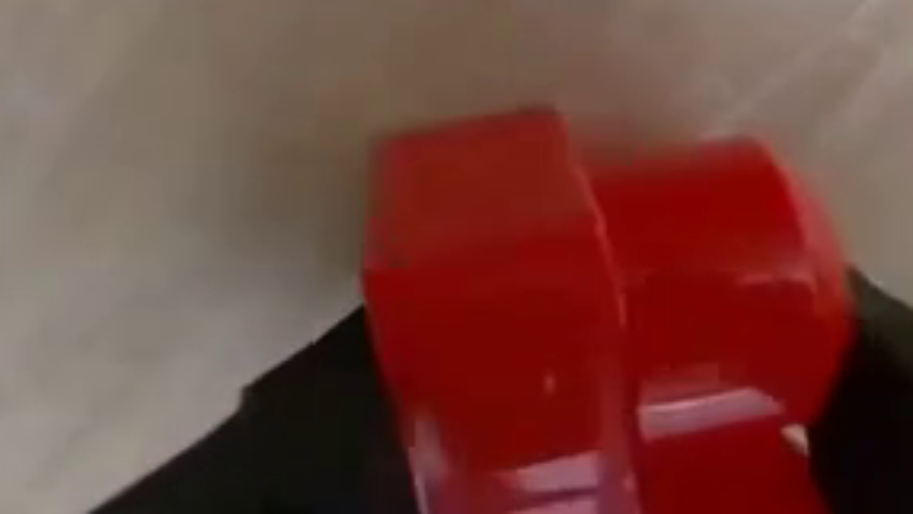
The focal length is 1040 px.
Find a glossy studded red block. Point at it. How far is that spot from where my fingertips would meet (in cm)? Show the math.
Where the fingertips would meet: pixel (619, 309), depth ≈ 10.9 cm
Glossy studded red block: pixel (604, 301), depth ≈ 7.7 cm
Ahead = object depth − fingertip depth = 7.7 − 10.9 = -3.2 cm
Right of the fingertips ≈ -0.4 cm
Down from the fingertips ≈ -0.6 cm
Distance = √(ahead² + right² + down²) = √((-3.2)² + (-0.4)² + (-0.6)²) = 3.3 cm
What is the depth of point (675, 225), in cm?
8.3
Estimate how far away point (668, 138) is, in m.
0.092
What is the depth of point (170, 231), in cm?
9.1
